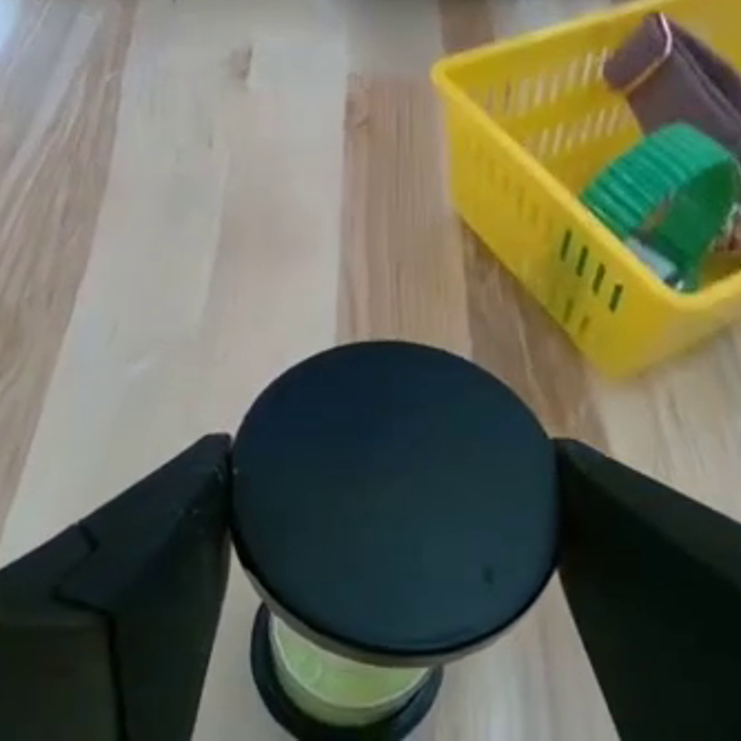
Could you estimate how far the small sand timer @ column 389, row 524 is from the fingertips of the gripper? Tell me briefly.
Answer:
My estimate: 0.8 in.
